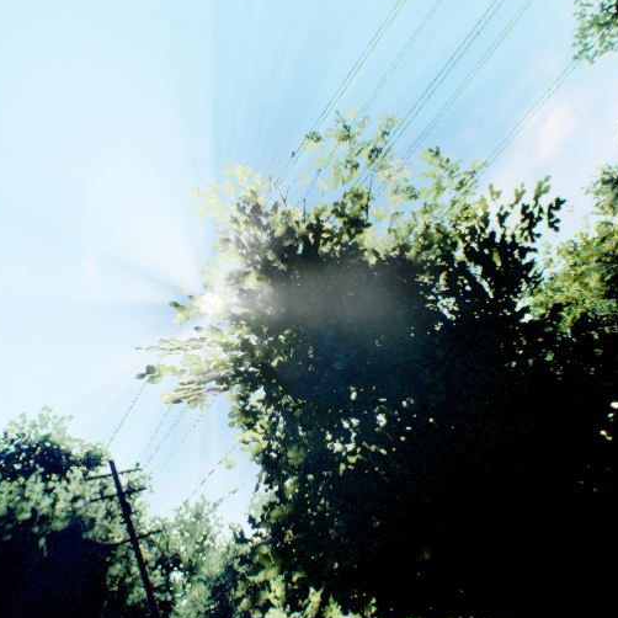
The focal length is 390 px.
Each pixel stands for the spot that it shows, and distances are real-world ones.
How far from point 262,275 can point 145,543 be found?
3321cm

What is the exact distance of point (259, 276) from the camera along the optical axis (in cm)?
424

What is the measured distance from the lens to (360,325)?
13.6ft

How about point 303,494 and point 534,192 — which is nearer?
point 534,192

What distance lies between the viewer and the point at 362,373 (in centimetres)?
301

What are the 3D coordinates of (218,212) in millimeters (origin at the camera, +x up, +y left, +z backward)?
(1084, 1022, -4427)

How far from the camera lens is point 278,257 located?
448 centimetres

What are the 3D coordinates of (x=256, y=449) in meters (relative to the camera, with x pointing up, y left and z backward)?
(-1.52, 0.57, -4.15)

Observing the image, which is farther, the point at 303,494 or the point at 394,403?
the point at 303,494

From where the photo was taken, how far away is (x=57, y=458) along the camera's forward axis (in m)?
29.1

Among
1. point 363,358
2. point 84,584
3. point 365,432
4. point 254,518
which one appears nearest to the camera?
point 363,358

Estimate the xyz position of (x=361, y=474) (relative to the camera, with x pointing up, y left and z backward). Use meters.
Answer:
(-1.36, -0.43, -3.20)

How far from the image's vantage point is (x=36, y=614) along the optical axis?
17247 millimetres

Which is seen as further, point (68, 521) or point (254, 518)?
point (68, 521)

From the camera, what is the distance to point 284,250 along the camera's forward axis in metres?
4.18

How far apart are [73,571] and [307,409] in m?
23.2

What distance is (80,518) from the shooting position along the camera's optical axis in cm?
1947

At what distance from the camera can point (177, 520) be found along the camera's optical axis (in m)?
27.1

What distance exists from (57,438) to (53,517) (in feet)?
43.0

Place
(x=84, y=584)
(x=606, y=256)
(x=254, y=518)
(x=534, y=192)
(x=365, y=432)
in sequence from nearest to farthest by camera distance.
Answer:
(x=365, y=432)
(x=534, y=192)
(x=254, y=518)
(x=84, y=584)
(x=606, y=256)

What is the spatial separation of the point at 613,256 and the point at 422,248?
48.5 metres

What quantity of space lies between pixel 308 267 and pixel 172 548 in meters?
30.0

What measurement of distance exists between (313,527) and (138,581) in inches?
979
